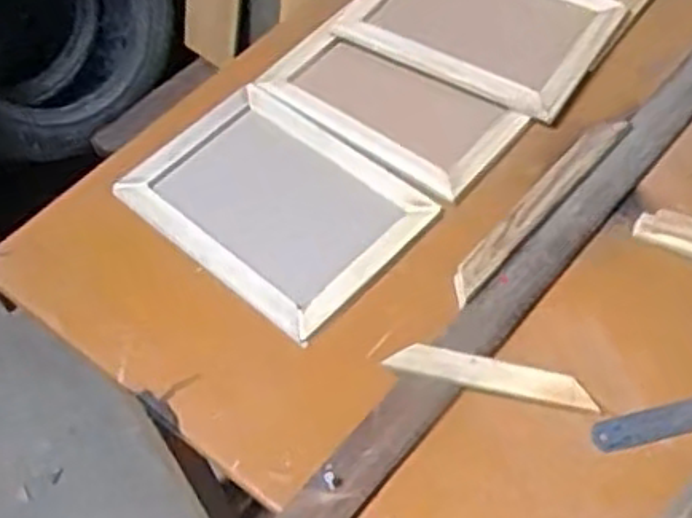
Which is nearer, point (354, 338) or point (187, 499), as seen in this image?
point (354, 338)

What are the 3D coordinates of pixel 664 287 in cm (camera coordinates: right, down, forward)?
(30.9, 2.8, 86.1)

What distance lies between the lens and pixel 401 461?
2.569 feet

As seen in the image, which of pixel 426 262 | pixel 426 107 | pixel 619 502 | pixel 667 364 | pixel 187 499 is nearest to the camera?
pixel 619 502

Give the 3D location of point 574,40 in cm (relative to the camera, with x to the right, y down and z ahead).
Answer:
(26.6, -25.4, 103.2)

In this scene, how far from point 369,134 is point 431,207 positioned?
0.418 ft

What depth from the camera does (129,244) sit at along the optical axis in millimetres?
955

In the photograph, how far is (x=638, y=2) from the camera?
1070 mm

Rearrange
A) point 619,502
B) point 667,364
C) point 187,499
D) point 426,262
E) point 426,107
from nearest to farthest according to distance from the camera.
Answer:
1. point 619,502
2. point 667,364
3. point 426,262
4. point 426,107
5. point 187,499

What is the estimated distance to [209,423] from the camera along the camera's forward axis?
0.838m

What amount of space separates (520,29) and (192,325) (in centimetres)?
51.6

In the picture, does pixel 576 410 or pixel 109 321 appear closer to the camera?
pixel 576 410

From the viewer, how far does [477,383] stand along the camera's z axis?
0.809m

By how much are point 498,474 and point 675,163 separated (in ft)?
1.328

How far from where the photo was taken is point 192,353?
0.881 m

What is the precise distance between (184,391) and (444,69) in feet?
1.548

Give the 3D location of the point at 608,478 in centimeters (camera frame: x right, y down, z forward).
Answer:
(22.3, 18.7, 76.0)

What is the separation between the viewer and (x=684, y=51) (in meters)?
1.026

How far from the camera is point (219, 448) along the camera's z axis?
818mm

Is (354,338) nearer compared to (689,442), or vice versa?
(689,442)

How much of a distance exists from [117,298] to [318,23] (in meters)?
0.433

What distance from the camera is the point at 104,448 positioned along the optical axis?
1.661m

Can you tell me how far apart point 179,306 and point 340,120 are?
27.9 centimetres
